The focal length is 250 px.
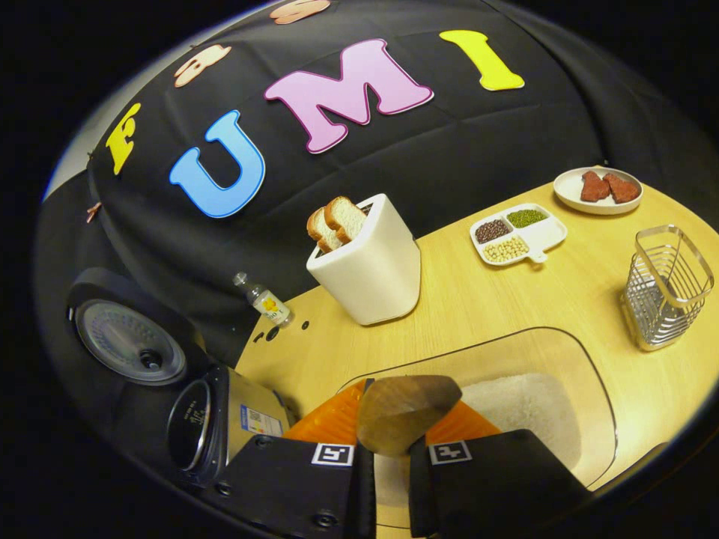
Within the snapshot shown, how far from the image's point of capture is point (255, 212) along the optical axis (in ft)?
1.93

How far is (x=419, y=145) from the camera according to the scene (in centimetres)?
49.8

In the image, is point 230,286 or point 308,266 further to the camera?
point 230,286

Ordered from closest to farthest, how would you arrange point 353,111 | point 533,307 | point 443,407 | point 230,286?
point 443,407 < point 533,307 < point 353,111 < point 230,286

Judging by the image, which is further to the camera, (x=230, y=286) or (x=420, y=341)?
(x=230, y=286)

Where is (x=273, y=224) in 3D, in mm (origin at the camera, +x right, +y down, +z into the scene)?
(-232, -137, 608)

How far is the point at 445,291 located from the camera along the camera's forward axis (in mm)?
375

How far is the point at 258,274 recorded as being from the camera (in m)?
0.69

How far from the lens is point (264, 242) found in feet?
2.09

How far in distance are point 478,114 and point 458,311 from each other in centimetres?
55.9

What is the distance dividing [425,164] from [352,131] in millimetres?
201

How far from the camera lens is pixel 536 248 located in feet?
0.95

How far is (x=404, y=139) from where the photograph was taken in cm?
49.2

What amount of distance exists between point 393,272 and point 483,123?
52.0 centimetres

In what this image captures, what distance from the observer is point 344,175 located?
0.54 meters

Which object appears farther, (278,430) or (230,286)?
(230,286)

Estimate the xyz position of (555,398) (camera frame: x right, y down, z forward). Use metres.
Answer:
(0.177, 0.137, 0.134)

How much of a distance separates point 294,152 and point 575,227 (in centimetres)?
61.9

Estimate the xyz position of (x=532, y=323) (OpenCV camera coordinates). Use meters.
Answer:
(0.206, 0.074, 0.229)

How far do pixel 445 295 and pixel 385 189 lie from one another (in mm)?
342

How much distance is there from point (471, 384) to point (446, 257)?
0.29 metres

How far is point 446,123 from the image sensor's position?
46.1 cm

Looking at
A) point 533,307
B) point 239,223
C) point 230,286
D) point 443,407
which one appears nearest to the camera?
point 443,407
